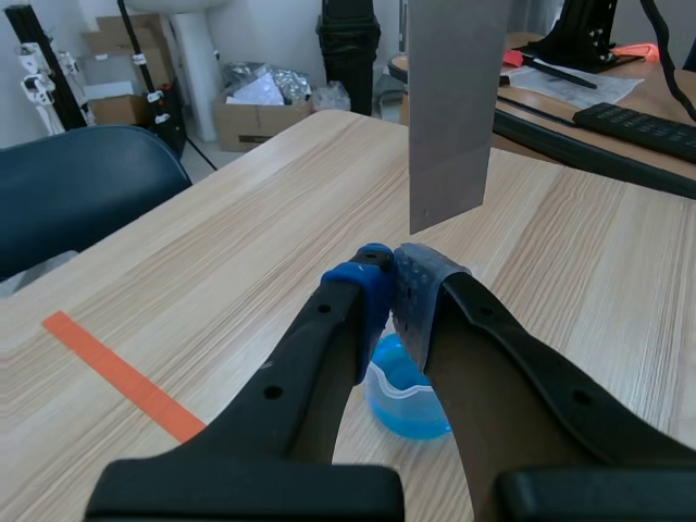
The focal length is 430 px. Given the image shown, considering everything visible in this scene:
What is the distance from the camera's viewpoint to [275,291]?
412 millimetres

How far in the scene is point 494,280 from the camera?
1.370 ft

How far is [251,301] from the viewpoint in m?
0.403

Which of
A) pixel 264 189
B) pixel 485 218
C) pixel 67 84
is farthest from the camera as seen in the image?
pixel 67 84

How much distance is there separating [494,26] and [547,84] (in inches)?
27.97

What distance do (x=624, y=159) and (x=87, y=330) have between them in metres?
0.648

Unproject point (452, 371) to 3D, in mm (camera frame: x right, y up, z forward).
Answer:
(23, -24, 99)

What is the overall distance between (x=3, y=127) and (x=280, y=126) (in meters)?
1.098

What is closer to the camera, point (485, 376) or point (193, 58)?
point (485, 376)

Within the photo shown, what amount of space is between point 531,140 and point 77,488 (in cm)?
66.5

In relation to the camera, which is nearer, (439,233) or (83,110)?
(439,233)

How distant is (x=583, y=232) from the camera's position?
0.469 metres

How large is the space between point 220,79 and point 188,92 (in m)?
0.231

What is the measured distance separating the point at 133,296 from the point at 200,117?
212.7 centimetres

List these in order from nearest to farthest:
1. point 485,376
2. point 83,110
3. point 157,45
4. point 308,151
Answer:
point 485,376
point 308,151
point 83,110
point 157,45

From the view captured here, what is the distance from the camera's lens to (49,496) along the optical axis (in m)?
0.279

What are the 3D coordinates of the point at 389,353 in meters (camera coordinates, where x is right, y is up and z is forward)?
(0.027, -0.061, 0.308)

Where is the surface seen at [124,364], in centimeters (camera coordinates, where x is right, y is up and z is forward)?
(-18.9, -8.0, 35.3)

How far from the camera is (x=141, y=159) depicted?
55.1cm

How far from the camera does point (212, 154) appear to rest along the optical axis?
2.230 meters

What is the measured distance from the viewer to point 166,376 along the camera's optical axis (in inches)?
13.56

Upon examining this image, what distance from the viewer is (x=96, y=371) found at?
34.9 cm

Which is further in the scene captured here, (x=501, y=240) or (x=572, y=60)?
(x=572, y=60)
